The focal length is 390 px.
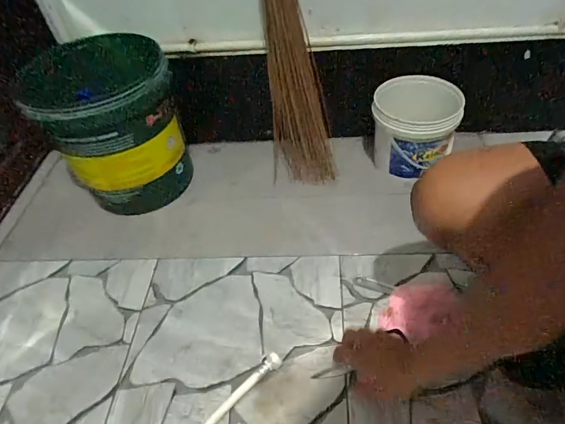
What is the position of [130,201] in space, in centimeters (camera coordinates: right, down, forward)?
(-37.2, -2.5, 97.6)

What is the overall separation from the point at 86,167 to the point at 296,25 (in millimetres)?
536

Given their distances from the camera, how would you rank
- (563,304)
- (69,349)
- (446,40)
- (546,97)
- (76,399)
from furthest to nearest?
(546,97)
(446,40)
(69,349)
(76,399)
(563,304)

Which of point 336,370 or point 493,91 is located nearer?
point 336,370

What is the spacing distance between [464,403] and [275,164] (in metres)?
0.677

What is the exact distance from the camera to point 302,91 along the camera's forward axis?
0.980 metres

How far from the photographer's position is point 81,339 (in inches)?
30.27

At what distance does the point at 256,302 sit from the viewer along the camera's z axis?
30.57 inches

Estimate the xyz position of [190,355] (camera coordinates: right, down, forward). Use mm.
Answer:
(-168, 264, 722)

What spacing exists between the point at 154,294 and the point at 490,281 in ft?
2.151

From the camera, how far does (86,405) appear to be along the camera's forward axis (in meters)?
0.682

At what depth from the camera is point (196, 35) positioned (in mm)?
1154

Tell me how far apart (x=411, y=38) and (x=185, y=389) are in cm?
88.1

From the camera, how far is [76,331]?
2.577 feet

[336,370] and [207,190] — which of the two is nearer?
[336,370]

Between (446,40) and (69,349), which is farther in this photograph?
(446,40)

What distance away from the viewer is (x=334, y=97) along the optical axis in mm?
1003

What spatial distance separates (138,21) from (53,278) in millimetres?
702

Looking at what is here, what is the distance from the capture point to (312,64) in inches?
37.02

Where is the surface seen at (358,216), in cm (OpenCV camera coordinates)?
(19.8, 1.2, 100.5)

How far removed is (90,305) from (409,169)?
2.506 ft

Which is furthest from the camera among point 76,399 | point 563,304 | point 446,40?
point 446,40

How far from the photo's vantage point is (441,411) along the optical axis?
1.987 feet
